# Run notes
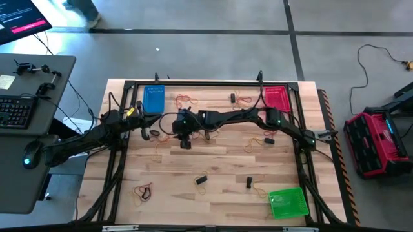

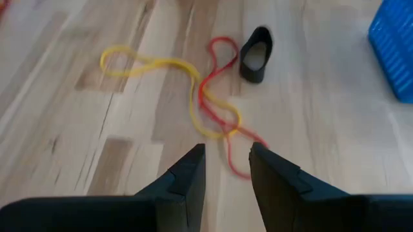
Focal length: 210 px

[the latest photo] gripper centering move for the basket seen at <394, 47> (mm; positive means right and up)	[145, 48]
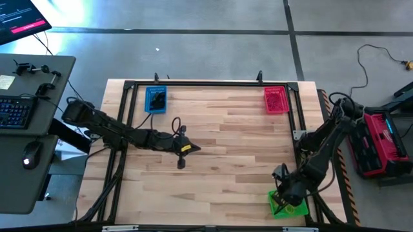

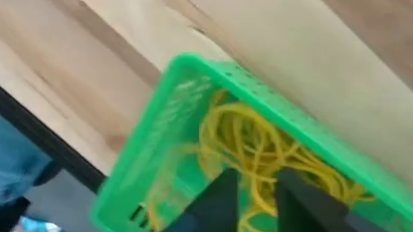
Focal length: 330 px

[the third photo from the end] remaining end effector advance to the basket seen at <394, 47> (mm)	90
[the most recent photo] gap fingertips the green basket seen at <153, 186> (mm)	113
